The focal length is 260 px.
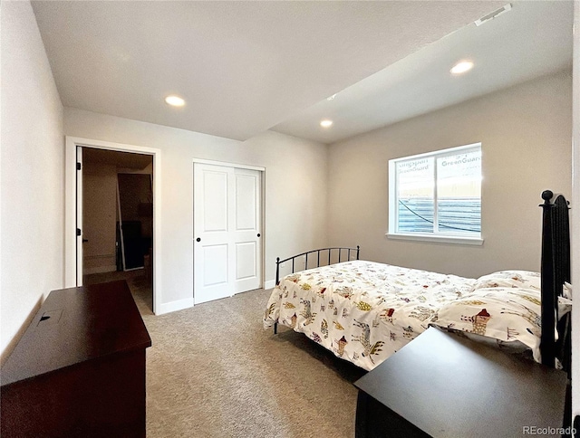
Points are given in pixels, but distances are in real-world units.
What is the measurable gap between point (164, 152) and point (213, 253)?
1502 millimetres

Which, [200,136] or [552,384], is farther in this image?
[200,136]

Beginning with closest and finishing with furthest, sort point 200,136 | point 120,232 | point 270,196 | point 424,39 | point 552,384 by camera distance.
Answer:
point 552,384, point 424,39, point 200,136, point 270,196, point 120,232

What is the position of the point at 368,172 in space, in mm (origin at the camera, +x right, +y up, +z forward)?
(1273, 758, 4168)

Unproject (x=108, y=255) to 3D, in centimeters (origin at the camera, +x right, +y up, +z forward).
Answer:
(-393, -79, 555)

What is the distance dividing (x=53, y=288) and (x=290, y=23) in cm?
261

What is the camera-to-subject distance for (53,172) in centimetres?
203

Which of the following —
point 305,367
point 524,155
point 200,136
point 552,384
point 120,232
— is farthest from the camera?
point 120,232

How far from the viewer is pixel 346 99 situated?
2979mm

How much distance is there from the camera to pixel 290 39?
5.21ft

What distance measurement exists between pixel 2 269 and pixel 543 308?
7.08ft

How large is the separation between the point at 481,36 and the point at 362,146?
2367 mm

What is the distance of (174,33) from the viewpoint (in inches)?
60.9

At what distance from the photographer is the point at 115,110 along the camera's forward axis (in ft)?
8.87

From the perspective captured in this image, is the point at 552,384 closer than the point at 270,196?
Yes

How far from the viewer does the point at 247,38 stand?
1585 millimetres

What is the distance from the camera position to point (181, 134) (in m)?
3.33

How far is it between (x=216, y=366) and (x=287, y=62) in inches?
95.5

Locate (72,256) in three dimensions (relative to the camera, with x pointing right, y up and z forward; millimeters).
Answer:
(-2250, -390, 2660)

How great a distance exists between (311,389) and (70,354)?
151 centimetres

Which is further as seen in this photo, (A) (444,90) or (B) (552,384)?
(A) (444,90)

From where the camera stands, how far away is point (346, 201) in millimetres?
4562

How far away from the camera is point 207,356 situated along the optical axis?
7.45 feet
